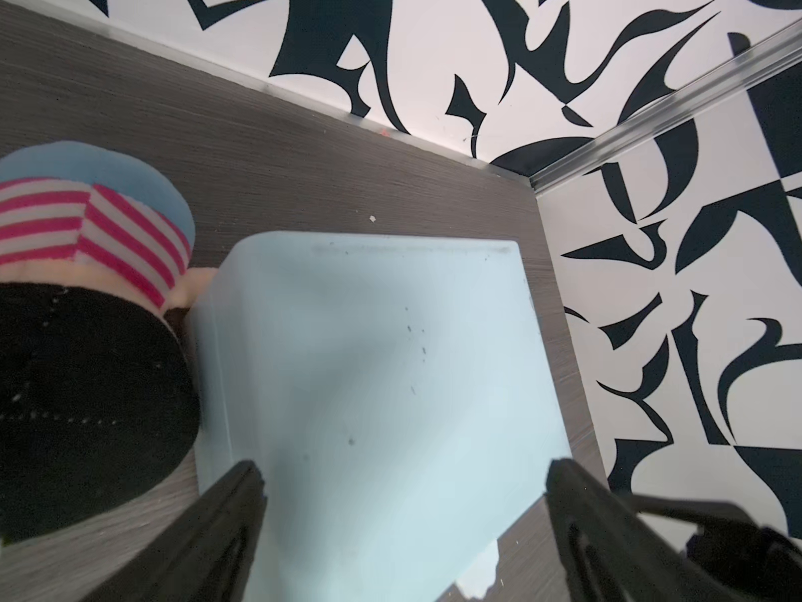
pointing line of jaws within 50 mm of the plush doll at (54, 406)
No
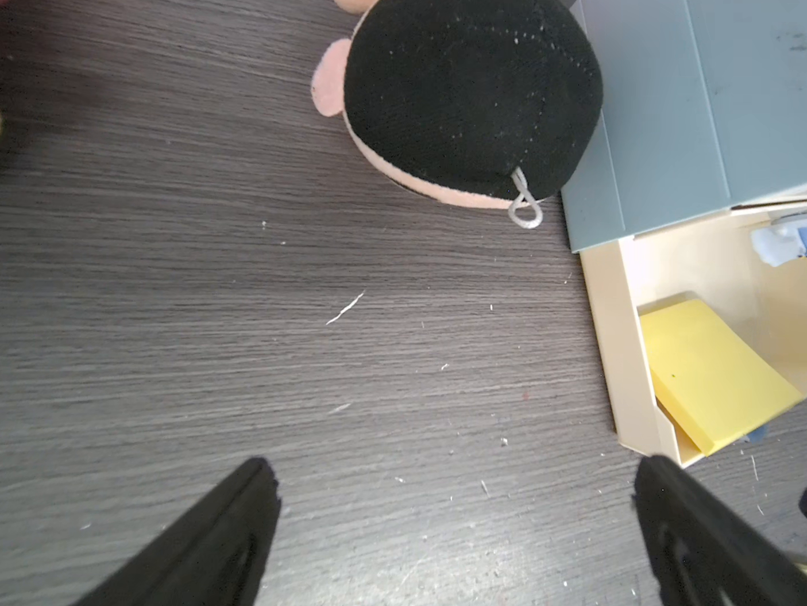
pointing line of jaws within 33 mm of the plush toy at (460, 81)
No
